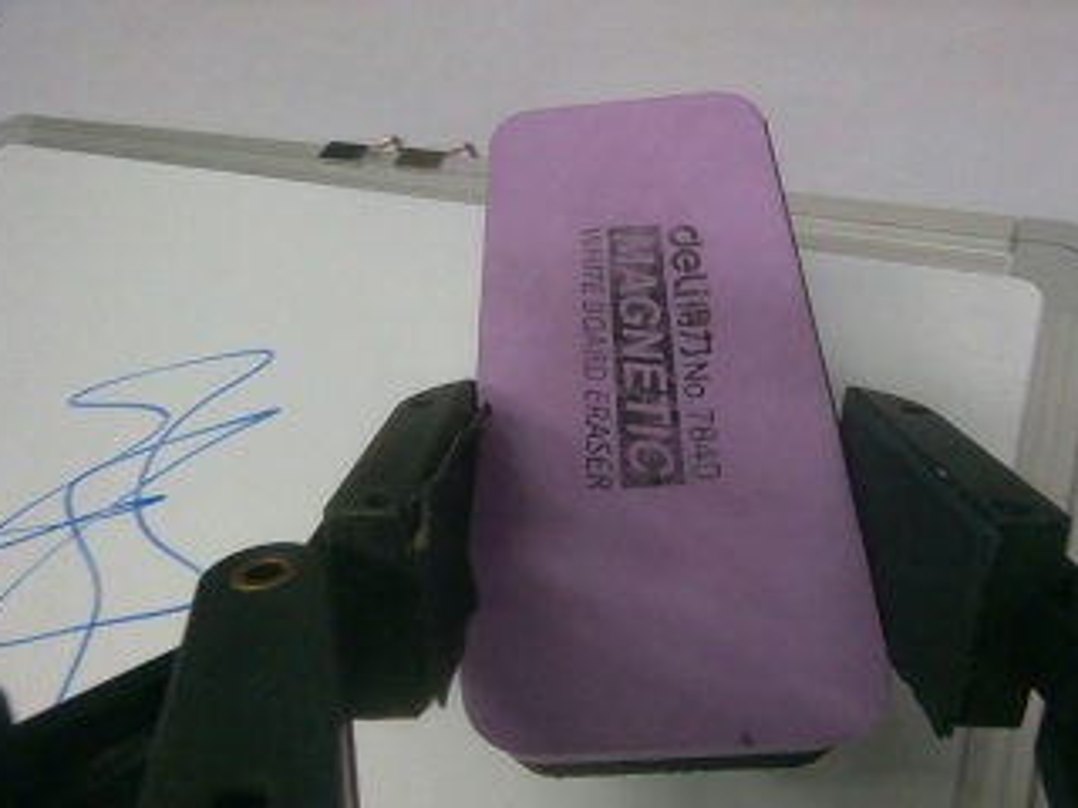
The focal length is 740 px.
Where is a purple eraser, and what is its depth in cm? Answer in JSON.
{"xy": [678, 644], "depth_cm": 8.0}
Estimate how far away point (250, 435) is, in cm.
20.5
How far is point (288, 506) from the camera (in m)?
0.19
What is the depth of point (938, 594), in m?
0.07
